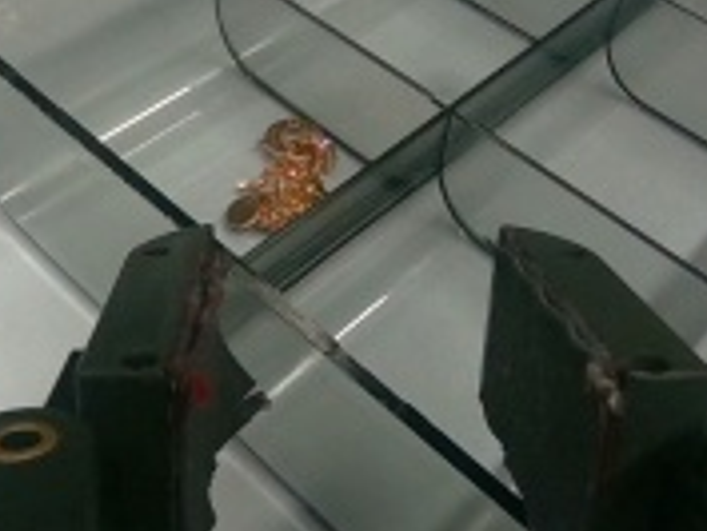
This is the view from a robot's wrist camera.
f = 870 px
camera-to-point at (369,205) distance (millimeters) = 154
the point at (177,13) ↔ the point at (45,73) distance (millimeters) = 32
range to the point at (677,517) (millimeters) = 72
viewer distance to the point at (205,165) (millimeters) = 171
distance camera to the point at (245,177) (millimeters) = 170
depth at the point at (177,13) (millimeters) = 179
